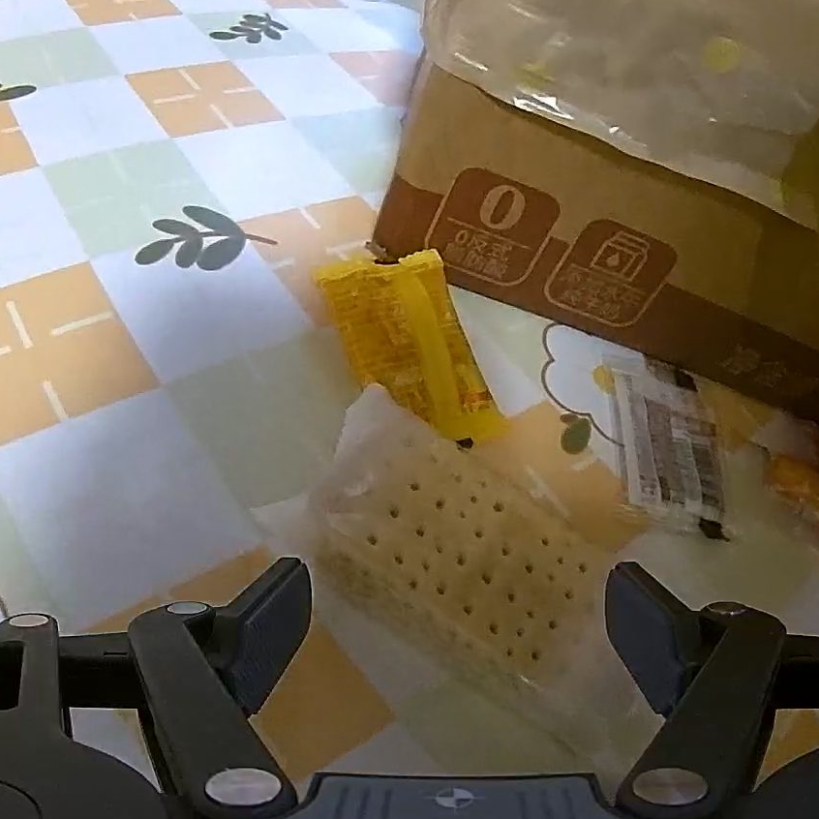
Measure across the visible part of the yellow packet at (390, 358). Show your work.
Real size ≈ 3.7 cm
Edges: (351, 374), (463, 330)
Size in pixels = sqrt((463 - 351)^2 + (374 - 330)^2) = 120 px
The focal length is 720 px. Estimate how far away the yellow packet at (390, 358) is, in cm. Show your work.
Distance = focal length * real size / size in pixels = 720 * 3.7 / 120 = 22.2 cm
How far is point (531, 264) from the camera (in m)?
0.245
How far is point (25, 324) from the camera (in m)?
0.184
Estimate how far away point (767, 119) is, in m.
0.186
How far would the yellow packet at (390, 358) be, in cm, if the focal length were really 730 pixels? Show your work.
Distance = focal length * real size / size in pixels = 730 * 3.7 / 120 = 22.5 cm
